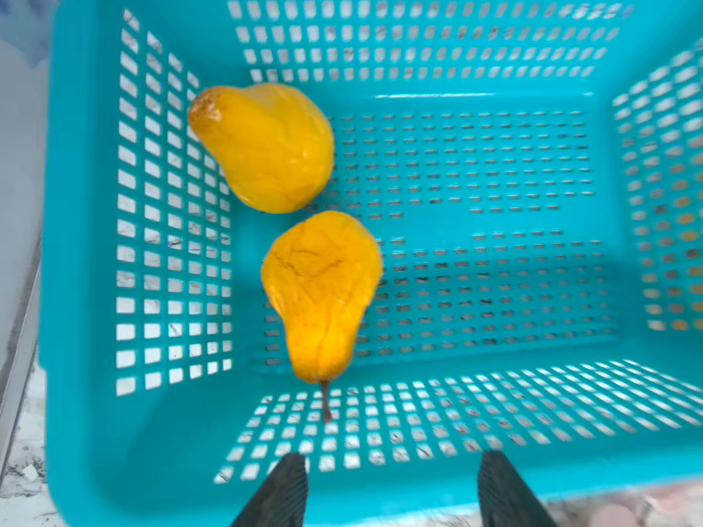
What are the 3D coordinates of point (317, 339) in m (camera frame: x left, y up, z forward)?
(0.017, -0.038, 0.177)

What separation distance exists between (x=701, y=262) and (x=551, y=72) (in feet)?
0.521

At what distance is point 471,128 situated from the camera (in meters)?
0.252

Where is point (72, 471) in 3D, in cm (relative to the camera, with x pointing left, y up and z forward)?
(9.9, -7.0, 12.8)

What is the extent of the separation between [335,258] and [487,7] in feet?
0.558

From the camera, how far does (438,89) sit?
0.823ft

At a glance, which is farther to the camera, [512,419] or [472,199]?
[472,199]

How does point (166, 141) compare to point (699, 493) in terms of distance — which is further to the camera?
point (699, 493)

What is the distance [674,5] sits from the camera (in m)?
0.191

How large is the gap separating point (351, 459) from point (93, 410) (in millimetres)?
99

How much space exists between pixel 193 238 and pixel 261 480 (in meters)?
0.125

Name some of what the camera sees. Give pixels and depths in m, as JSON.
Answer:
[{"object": "stemmed pear", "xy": [323, 283], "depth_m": 0.180}, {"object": "teal basket", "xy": [73, 283], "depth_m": 0.133}, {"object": "stemless pear", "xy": [266, 150], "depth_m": 0.185}]

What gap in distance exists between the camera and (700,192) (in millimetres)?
190

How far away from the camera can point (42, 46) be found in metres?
0.258

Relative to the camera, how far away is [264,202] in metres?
0.206

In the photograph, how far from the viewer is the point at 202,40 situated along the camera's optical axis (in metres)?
0.214

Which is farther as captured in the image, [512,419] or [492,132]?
[492,132]

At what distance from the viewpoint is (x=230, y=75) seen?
239 millimetres
